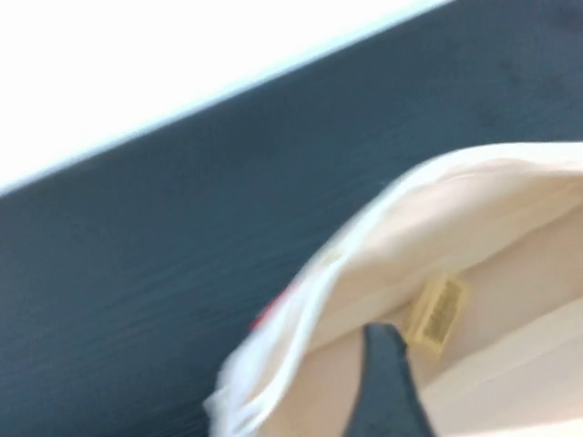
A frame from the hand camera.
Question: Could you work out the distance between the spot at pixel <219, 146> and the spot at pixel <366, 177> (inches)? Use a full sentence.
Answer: The segment joining the spot at pixel <219, 146> and the spot at pixel <366, 177> has a length of 3.8 in.

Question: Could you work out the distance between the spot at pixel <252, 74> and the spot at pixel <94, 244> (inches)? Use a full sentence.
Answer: The segment joining the spot at pixel <252, 74> and the spot at pixel <94, 244> has a length of 6.0 in.

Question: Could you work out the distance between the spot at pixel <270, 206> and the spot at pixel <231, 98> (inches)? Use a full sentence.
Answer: The segment joining the spot at pixel <270, 206> and the spot at pixel <231, 98> has a length of 3.4 in.

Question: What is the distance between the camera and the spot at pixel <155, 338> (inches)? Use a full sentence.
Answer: Looking through the camera, the spot at pixel <155, 338> is about 12.3 in away.

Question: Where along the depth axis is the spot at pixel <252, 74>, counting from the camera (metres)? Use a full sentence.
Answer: Looking through the camera, the spot at pixel <252, 74> is about 0.374 m away.

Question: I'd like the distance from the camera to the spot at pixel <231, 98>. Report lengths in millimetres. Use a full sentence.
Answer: In this image, the depth of the spot at pixel <231, 98> is roughly 368 mm.

